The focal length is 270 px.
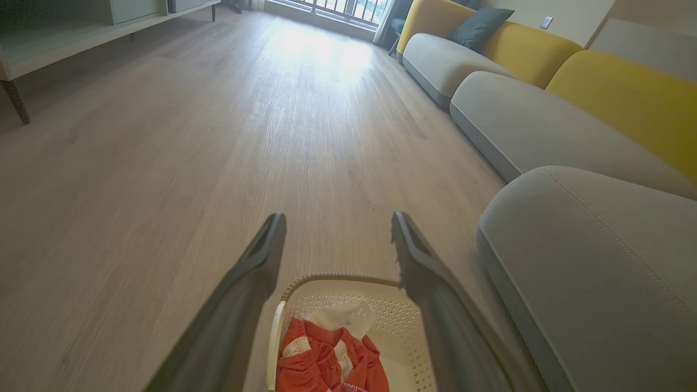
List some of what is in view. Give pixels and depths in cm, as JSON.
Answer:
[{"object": "basket", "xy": [392, 310], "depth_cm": 51.4}, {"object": "clothing", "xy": [322, 359], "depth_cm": 42.1}, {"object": "seat", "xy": [588, 272], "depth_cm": 46.6}]

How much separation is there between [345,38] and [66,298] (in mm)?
3230

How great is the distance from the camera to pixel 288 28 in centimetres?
269.0

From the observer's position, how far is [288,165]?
0.929 metres

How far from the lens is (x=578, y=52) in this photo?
1534mm

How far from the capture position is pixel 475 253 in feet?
2.704

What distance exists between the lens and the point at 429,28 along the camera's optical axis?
2558 millimetres

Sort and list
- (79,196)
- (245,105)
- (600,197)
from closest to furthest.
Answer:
1. (600,197)
2. (79,196)
3. (245,105)

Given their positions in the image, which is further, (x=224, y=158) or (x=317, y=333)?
(x=224, y=158)

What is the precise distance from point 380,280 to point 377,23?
3805 millimetres

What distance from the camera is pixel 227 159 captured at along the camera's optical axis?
34.11 inches

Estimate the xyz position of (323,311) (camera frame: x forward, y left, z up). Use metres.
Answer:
(0.475, 0.039, -0.223)

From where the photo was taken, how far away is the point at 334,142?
113.4 centimetres

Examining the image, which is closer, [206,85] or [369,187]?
[369,187]

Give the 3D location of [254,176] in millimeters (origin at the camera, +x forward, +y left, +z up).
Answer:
(841, 290, 36)

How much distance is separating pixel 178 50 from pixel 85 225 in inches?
51.47

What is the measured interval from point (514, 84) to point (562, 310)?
134.6 centimetres

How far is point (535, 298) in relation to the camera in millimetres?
548
